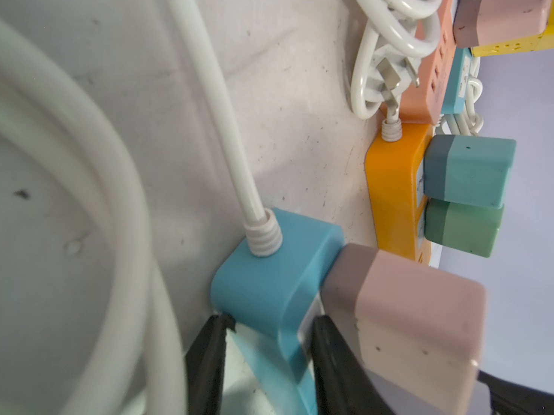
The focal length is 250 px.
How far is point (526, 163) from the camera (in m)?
0.479
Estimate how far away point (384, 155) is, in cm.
17.5
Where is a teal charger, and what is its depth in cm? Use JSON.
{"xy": [466, 163], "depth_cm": 16.2}
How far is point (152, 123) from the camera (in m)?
0.072
